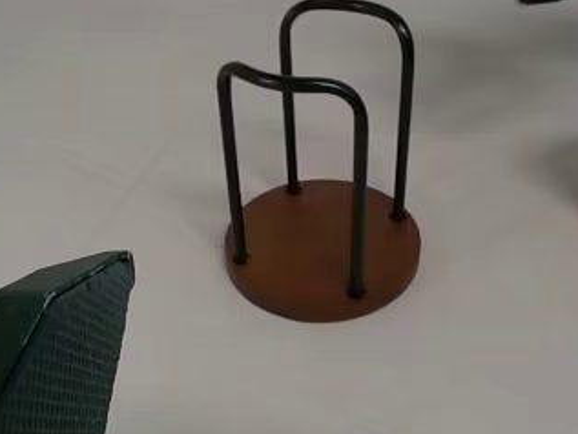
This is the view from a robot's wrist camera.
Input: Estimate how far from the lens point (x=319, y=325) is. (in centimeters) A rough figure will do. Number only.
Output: 34
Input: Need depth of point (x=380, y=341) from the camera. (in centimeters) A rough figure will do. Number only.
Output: 33
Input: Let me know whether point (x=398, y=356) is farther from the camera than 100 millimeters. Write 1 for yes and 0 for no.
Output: 1
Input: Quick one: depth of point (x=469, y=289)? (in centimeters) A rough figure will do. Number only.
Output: 35
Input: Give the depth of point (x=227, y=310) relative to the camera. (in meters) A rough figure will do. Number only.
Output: 0.35
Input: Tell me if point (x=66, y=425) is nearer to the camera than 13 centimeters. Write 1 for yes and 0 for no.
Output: 1
